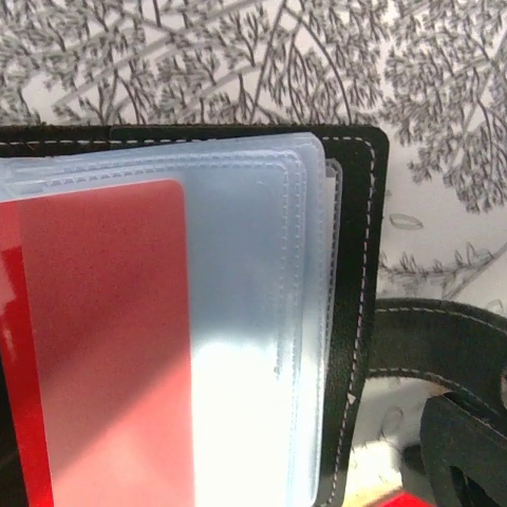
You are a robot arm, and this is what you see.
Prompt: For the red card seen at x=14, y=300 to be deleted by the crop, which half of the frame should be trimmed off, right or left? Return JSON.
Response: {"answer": "left"}

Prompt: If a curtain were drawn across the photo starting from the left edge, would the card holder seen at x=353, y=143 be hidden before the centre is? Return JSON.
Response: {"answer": "no"}

